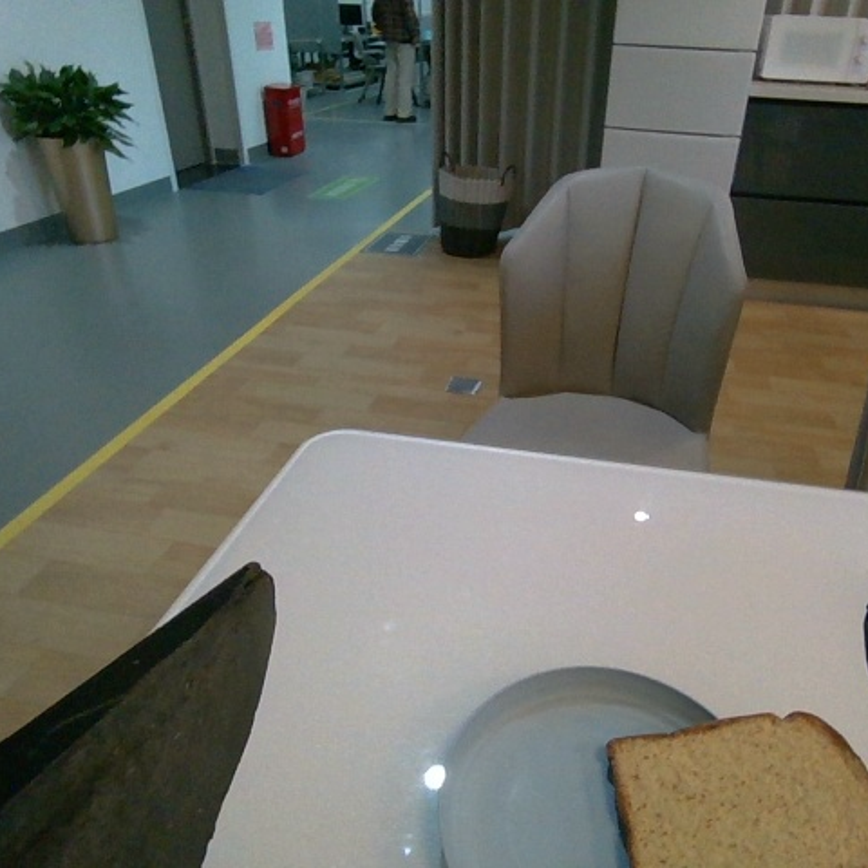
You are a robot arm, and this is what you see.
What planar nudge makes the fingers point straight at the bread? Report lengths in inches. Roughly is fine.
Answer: right: 5, down: 13
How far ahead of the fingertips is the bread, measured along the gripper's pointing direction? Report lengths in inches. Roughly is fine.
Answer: 7
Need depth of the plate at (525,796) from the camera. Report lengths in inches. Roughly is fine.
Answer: 18
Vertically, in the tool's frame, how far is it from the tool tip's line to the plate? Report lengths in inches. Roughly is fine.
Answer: down: 14
